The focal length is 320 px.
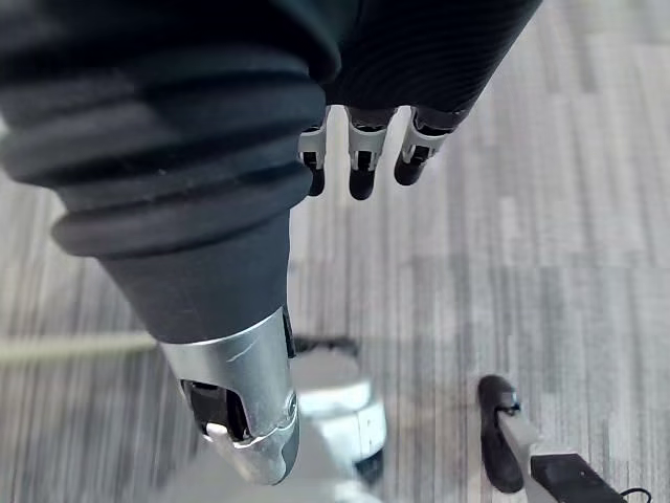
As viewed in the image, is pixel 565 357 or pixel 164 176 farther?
pixel 565 357

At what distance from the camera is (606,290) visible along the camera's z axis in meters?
0.58

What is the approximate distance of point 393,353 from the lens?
0.59 m

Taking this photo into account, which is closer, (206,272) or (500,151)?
(206,272)

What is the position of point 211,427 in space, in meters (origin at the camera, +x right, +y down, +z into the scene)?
(-0.033, 0.045, 0.089)

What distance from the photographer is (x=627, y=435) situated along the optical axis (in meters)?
0.53

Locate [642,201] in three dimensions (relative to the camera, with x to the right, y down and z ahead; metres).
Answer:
(0.593, -0.120, 0.598)

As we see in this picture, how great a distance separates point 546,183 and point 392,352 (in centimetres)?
44.6

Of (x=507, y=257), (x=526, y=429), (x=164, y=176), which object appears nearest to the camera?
(x=164, y=176)

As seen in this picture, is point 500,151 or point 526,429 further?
point 500,151

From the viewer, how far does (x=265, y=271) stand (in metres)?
0.07

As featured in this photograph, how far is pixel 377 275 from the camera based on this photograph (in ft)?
2.02

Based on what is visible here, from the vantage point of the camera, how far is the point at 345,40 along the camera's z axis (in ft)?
0.23

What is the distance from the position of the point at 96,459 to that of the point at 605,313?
38.15 inches

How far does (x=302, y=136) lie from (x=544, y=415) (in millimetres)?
644

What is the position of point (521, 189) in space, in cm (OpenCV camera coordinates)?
(37.9, -14.9, 62.6)

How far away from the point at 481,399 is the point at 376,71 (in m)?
0.61

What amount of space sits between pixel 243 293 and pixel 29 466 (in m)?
0.86

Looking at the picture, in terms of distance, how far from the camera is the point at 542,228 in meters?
0.61

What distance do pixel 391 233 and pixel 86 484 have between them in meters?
0.74

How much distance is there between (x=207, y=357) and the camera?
7.2cm

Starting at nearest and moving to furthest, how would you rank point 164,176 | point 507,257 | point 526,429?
point 164,176 < point 526,429 < point 507,257

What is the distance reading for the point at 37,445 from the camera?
1.988ft
